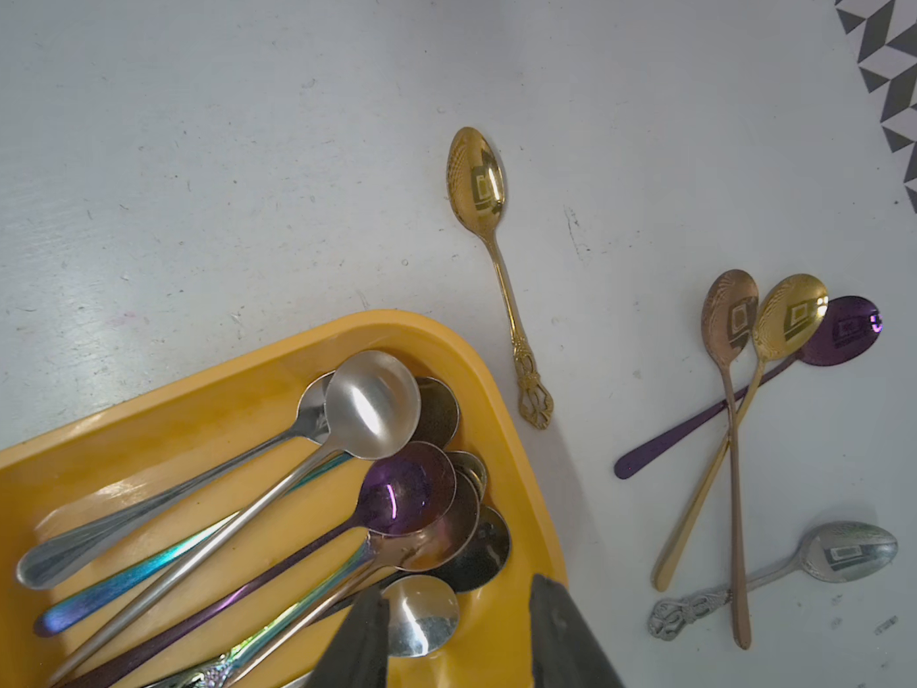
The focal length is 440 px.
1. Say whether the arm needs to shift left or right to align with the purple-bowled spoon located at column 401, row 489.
left
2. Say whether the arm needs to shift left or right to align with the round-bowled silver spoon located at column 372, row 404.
left
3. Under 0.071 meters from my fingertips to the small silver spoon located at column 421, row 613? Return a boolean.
false
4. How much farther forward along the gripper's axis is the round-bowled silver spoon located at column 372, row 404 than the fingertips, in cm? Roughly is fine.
11
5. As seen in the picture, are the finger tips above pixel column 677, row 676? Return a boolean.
true
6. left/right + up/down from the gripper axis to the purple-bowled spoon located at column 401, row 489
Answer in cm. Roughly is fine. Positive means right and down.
(-2, 6)
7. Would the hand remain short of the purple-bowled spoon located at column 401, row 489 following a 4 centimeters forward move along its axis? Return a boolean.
true
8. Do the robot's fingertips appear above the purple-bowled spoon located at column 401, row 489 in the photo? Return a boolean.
false
